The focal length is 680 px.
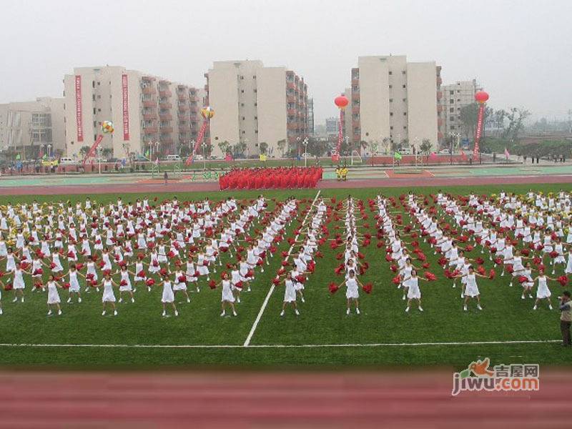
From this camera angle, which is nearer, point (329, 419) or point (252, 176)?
point (329, 419)

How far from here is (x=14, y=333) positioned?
15.4m

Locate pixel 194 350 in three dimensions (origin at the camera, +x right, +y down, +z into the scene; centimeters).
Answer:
(-185, 277, 1382)

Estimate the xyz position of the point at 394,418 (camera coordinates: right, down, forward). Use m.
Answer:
(0.92, 1.73, 5.75)

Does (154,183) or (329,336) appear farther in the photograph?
(154,183)

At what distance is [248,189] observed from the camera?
156 ft

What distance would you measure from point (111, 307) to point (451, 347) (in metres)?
8.70

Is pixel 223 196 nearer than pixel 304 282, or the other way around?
pixel 304 282

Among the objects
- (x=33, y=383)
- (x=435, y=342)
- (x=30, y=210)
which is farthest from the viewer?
(x=30, y=210)

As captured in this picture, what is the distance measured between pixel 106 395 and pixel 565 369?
252 inches

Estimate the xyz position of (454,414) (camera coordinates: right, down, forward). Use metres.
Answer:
(1.49, 1.77, 6.01)

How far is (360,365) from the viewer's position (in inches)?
487

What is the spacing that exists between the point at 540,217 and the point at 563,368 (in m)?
17.6

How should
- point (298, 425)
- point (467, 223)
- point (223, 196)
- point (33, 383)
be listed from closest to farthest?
point (298, 425), point (33, 383), point (467, 223), point (223, 196)

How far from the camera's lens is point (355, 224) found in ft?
91.6

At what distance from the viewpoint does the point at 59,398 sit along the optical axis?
650 cm

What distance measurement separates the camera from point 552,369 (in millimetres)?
9570

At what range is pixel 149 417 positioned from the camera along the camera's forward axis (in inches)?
239

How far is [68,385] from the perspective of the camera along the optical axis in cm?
684

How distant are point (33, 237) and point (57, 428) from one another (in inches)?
898

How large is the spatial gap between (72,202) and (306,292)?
1060 inches

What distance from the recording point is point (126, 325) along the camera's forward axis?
1583 centimetres

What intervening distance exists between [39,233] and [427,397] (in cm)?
2447
